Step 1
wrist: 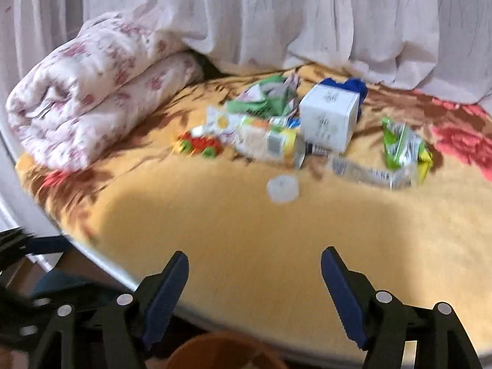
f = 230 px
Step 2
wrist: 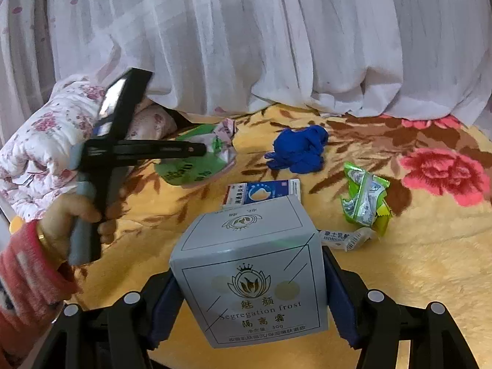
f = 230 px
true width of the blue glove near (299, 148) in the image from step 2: 4 in
